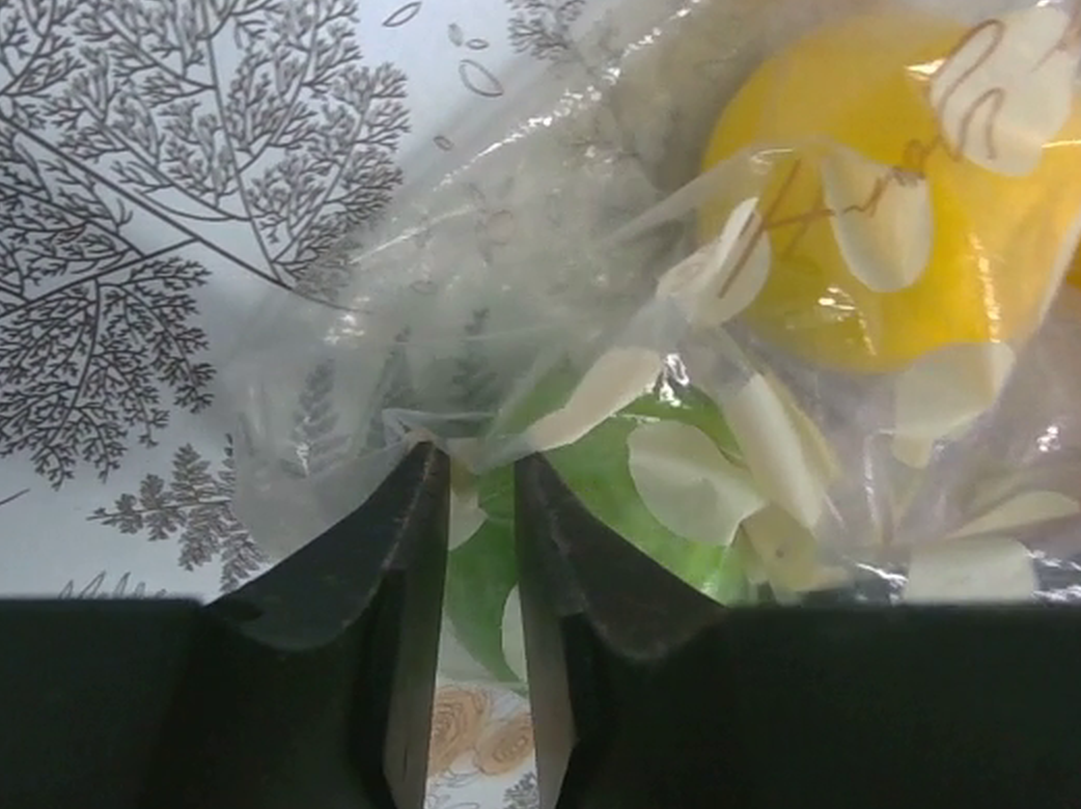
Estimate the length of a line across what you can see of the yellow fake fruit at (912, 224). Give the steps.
Actual span ~ 7.0 cm
Edge pixels: (864, 17), (940, 345)
Apparent span = sqrt((940 - 864)**2 + (345 - 17)**2) = 337 px
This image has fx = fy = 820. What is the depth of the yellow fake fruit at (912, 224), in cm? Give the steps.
Distance from the camera = focal length * actual span / apparent span = 820 * 7.0 / 337 = 17.0 cm
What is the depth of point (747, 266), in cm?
15.9
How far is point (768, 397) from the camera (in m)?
0.149
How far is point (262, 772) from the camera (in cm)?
4.1
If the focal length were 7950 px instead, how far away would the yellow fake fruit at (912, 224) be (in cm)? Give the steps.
Distance from the camera = focal length * actual span / apparent span = 7950 * 7.0 / 337 = 165.1 cm
